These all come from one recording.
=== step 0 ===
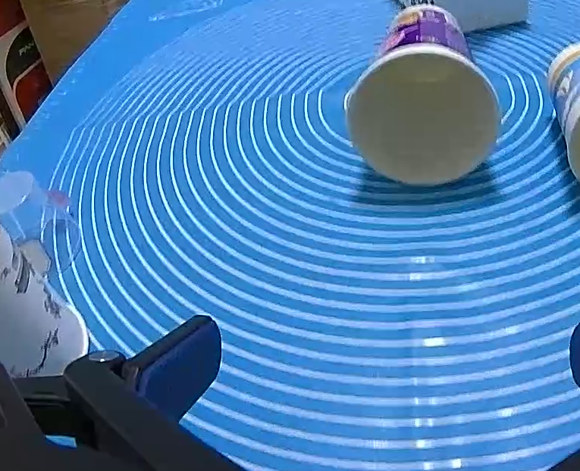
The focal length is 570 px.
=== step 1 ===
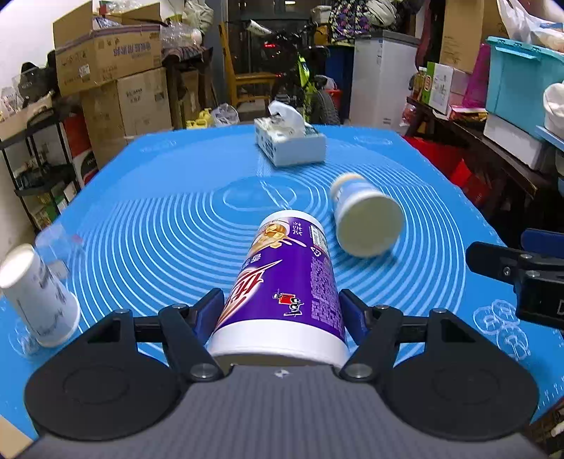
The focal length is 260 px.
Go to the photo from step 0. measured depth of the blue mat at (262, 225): 31.1 cm.
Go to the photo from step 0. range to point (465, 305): 24.6 cm.
